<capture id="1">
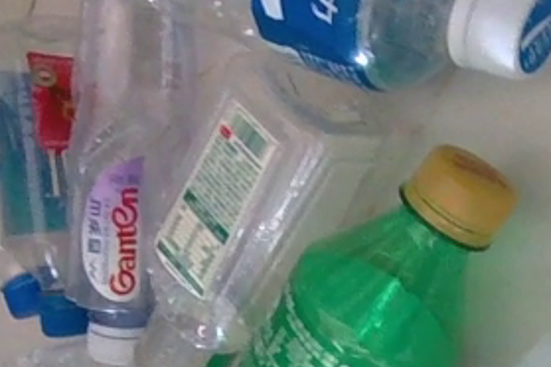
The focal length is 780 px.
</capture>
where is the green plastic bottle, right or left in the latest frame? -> Right.
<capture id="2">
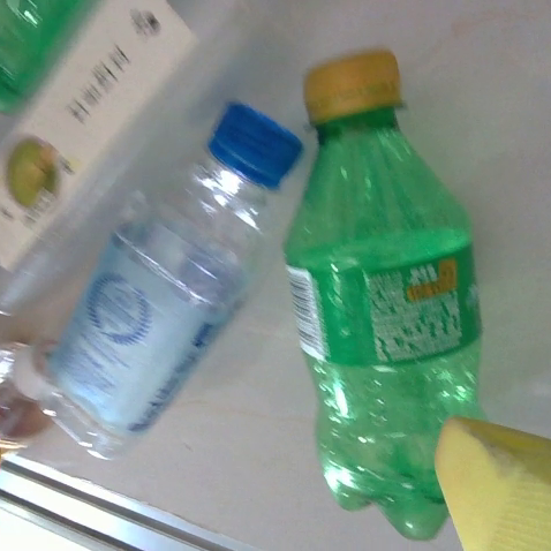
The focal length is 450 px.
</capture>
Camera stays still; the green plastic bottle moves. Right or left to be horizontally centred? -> Right.
